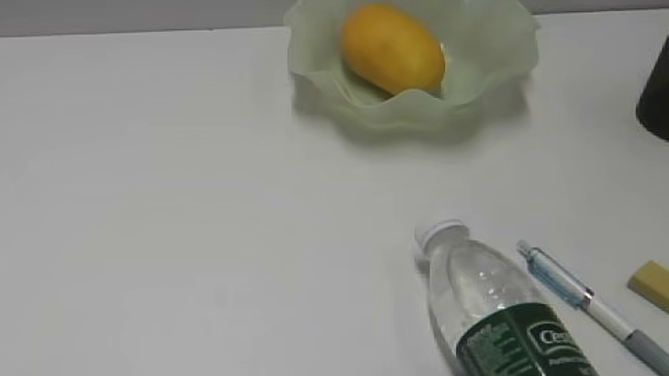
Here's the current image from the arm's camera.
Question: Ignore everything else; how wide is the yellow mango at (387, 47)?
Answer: 6.2 cm.

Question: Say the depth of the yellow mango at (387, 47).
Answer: 56.5 cm.

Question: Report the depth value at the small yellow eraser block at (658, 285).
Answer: 43.5 cm.

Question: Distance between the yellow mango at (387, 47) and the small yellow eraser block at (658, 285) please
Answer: 27.6 cm.

